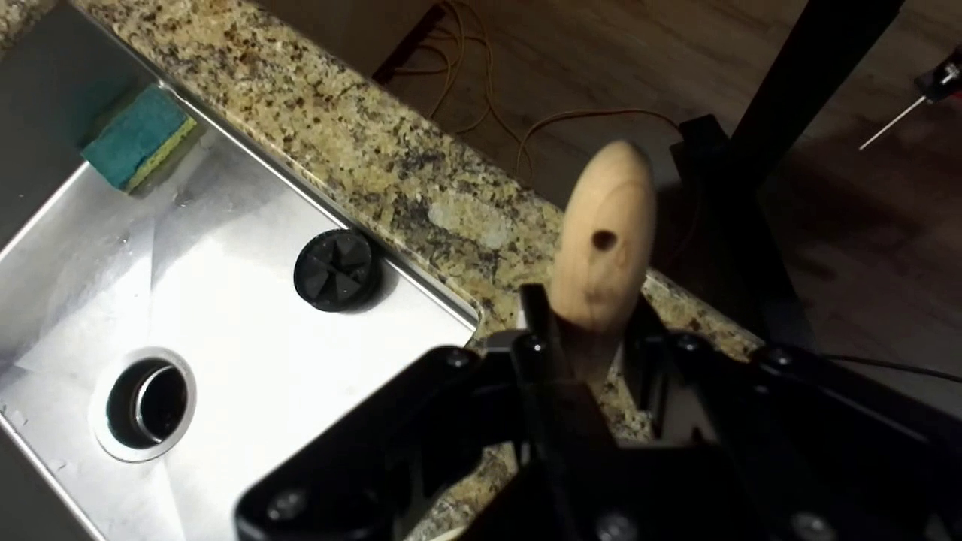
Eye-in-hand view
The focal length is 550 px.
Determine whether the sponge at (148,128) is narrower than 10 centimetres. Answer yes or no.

yes

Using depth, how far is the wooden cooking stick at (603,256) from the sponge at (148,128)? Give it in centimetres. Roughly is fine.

roughly 64 centimetres

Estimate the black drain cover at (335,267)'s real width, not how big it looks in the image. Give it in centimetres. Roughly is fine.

roughly 9 centimetres

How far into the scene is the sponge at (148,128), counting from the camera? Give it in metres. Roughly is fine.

roughly 0.61 metres

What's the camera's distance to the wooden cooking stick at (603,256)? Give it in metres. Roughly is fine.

roughly 0.14 metres

